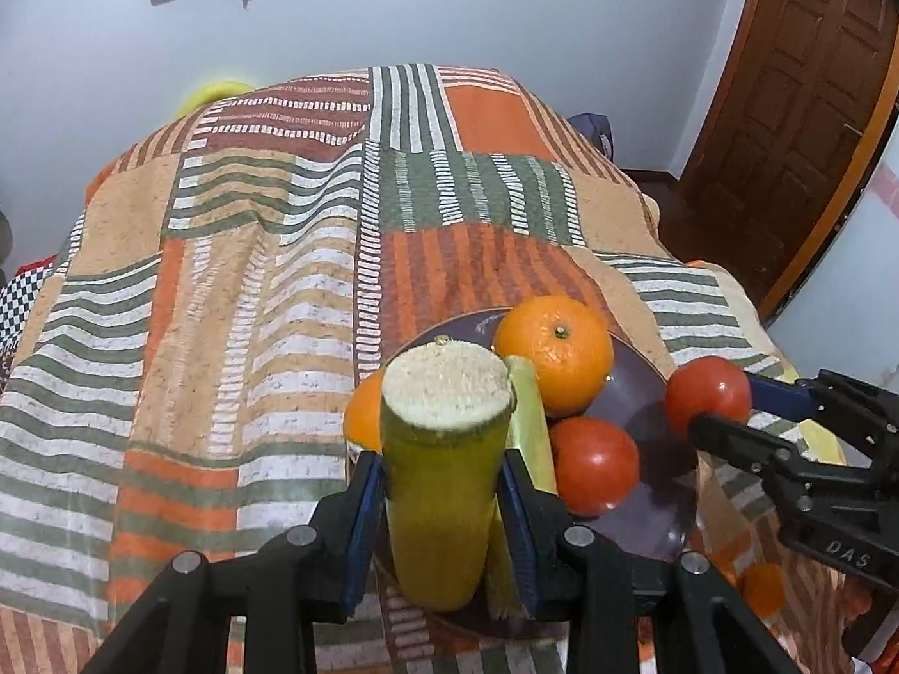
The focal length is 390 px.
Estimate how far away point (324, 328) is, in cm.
22.9
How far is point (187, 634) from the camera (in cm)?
4.4
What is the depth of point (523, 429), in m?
0.16
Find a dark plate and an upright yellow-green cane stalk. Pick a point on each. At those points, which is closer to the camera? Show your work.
Dark plate: at (640, 397), depth: about 21.6 cm
Upright yellow-green cane stalk: at (442, 461), depth: about 9.5 cm
Depths: 9.5 < 21.6
Closer to the camera: upright yellow-green cane stalk
